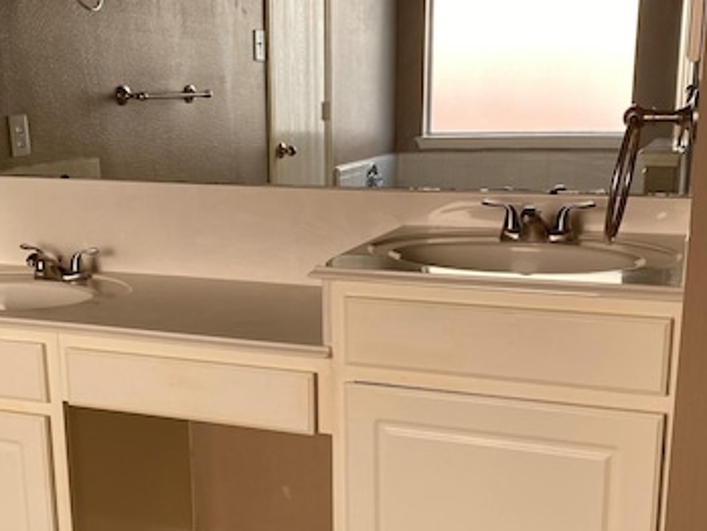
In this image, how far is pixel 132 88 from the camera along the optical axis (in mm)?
2281

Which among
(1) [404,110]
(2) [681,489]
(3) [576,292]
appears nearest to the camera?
(2) [681,489]

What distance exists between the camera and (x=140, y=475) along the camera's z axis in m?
2.14

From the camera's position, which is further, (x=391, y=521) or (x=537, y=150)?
(x=537, y=150)

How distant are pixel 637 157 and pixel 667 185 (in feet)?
0.28

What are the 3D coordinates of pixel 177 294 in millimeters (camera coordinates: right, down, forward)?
(-370, 62, 2043)

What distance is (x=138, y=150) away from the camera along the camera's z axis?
227 cm

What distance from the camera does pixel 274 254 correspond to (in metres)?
2.14

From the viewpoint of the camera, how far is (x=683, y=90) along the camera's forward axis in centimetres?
187

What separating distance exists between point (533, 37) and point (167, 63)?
0.83m

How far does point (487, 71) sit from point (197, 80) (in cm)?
66

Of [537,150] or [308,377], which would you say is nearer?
[308,377]

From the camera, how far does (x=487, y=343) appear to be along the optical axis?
154cm

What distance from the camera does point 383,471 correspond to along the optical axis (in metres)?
1.66

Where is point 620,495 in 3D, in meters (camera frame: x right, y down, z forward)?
(0.42, 0.36, 1.53)

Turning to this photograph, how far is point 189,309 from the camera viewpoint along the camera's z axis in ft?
6.29

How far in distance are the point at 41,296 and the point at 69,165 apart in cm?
34

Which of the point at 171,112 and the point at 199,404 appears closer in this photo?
the point at 199,404

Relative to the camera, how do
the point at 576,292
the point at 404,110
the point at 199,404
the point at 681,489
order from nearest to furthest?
the point at 681,489, the point at 576,292, the point at 199,404, the point at 404,110

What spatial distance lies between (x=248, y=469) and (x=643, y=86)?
1224mm

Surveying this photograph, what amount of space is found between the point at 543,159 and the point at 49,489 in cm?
117

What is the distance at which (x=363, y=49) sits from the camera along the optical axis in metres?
2.11

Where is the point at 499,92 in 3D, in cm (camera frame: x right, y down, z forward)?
(30, -35, 202)
